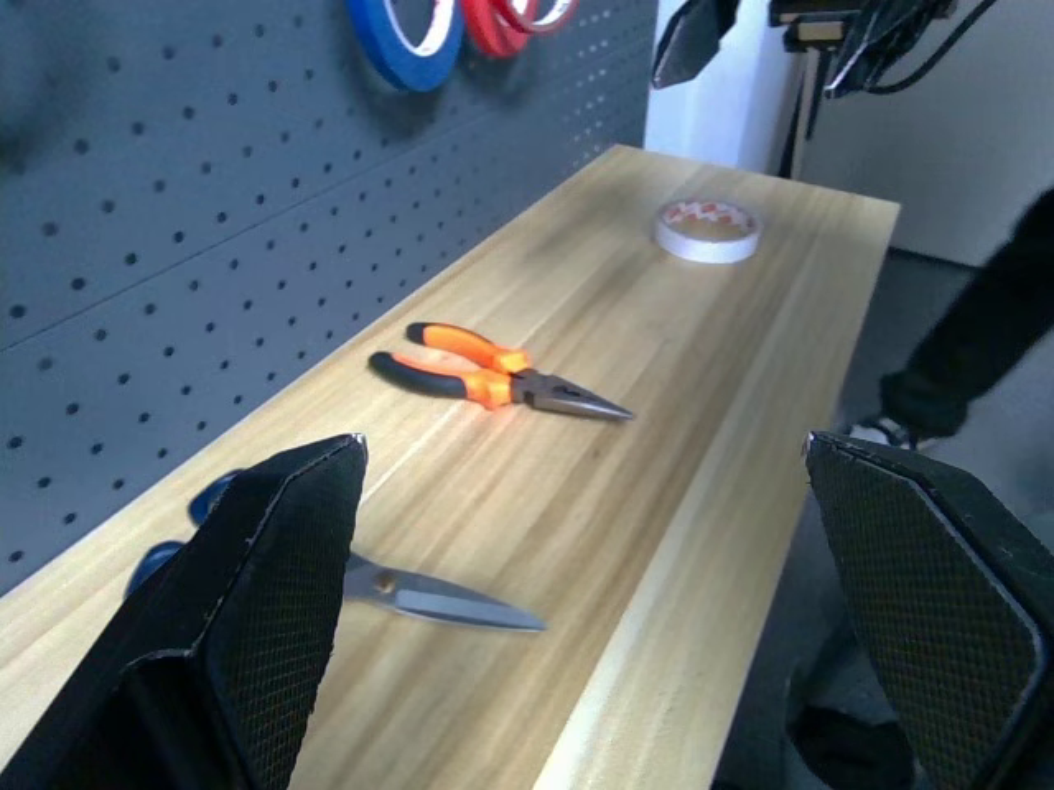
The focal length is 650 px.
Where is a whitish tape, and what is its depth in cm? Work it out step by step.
Pixel: (708, 231)
Edges: (656, 224), (757, 238)
Apparent span = sqrt((757 - 656)^2 + (238 - 224)^2) = 102 px
Physical span ≈ 8.0 cm
Depth = focal length * physical span / apparent span = 650 * 8.0 / 102 = 51.0 cm
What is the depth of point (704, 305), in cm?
45.8
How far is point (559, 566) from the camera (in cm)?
29.4
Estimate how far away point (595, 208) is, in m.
0.574
